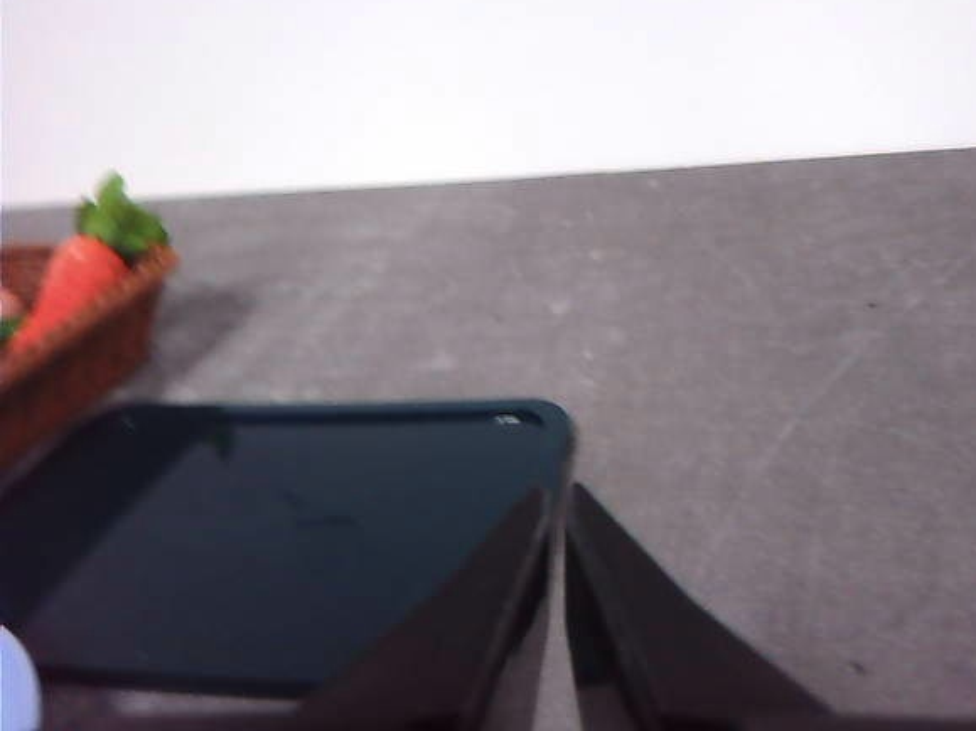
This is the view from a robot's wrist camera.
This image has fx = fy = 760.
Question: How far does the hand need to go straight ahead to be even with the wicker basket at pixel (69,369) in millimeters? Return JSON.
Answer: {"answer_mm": 270}

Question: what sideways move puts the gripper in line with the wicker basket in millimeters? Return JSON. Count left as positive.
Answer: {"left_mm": 259}

